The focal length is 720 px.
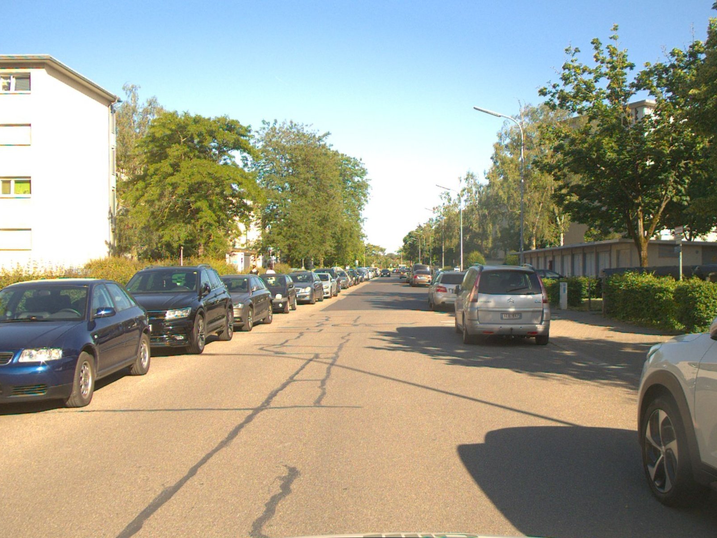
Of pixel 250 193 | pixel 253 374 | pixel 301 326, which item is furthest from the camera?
pixel 250 193

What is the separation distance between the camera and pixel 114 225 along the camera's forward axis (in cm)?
4895

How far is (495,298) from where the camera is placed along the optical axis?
14581mm

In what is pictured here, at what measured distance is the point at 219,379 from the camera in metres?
10.2

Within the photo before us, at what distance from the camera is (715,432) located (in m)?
4.19

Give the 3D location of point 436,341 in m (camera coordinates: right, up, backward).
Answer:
(1.66, -1.48, -15.36)

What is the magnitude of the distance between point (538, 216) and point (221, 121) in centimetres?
3548

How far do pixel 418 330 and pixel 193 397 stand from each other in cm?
1023

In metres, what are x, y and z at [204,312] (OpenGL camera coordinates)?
(-2.96, -0.80, -14.01)

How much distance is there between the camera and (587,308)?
25261 mm

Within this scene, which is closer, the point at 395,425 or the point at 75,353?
the point at 395,425

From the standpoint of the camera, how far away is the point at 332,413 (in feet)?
24.9

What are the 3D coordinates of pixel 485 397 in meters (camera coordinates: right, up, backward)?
(1.51, -1.46, -8.60)

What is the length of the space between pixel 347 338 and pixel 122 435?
941 centimetres

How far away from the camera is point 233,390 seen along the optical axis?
9.13 m

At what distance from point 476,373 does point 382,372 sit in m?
1.40

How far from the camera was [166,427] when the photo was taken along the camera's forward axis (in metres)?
7.01

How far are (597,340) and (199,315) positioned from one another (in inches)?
321

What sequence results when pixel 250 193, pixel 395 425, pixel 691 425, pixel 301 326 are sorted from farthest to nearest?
pixel 250 193, pixel 301 326, pixel 395 425, pixel 691 425

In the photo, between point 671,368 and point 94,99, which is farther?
point 94,99

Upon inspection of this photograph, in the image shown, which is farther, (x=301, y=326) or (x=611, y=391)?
(x=301, y=326)

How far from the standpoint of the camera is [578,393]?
353 inches

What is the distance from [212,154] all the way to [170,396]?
37699 millimetres
